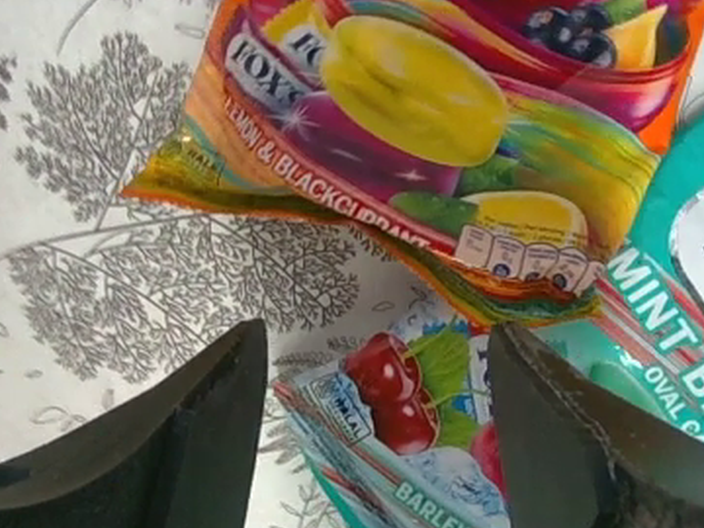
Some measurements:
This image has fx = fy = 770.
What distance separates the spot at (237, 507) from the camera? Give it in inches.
Approximately 5.0 in
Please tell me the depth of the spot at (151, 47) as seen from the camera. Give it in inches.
Approximately 9.0 in
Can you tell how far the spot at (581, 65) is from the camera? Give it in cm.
Approximately 18.8 cm
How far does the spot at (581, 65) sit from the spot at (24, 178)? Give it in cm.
Approximately 16.7 cm
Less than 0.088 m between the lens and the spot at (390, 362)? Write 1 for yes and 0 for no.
0
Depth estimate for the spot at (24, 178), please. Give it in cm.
Approximately 23.7 cm
